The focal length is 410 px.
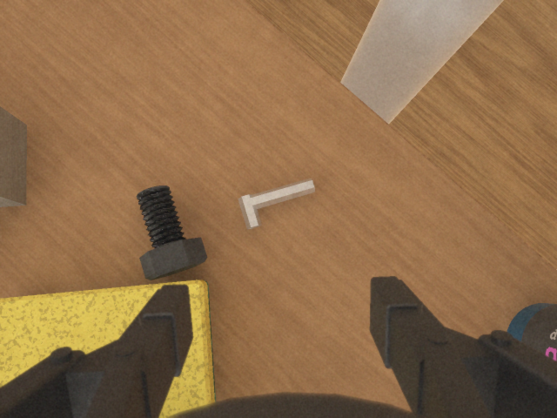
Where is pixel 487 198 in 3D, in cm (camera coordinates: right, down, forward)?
(41.1, -2.1, 80.8)

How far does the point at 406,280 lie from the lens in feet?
0.840

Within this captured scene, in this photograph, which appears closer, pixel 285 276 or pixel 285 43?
pixel 285 276

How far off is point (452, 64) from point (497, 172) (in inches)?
9.18

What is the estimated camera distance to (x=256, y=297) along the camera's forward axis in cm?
24.7

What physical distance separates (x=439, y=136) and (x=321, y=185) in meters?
0.581

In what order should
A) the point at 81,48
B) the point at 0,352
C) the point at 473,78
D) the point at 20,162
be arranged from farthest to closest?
the point at 473,78
the point at 81,48
the point at 20,162
the point at 0,352

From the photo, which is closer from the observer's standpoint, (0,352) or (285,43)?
(0,352)

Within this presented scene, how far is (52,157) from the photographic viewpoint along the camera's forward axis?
0.252m

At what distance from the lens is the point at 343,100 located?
273 mm

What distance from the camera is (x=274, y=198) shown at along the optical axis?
250 mm

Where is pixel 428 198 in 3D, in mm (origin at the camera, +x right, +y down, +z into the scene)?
(97, -6, 266)

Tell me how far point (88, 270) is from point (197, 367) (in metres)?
0.090

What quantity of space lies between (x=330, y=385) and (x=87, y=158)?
0.201 m

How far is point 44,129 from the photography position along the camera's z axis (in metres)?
0.254

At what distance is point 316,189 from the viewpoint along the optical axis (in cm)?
26.1

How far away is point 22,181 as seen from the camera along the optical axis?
0.798 feet
